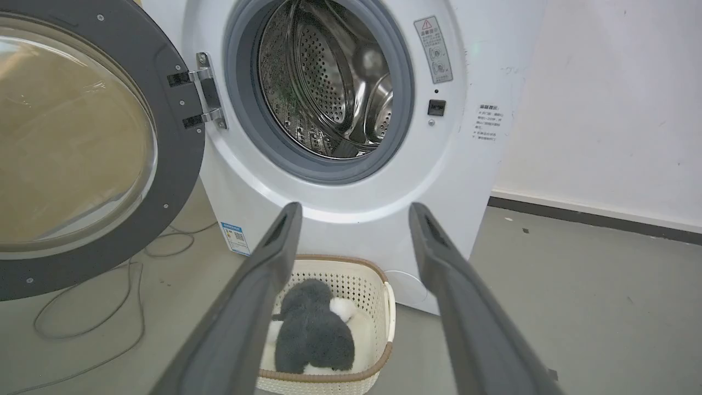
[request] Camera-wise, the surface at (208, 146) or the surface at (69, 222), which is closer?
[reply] surface at (69, 222)
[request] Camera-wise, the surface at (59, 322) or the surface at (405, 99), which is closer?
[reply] surface at (405, 99)
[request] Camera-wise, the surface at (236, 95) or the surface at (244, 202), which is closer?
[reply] surface at (236, 95)
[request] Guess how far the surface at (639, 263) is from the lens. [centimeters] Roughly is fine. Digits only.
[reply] 74
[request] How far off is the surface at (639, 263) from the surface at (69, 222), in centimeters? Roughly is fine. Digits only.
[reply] 130
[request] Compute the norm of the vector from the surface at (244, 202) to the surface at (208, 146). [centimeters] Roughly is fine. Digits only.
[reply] 15
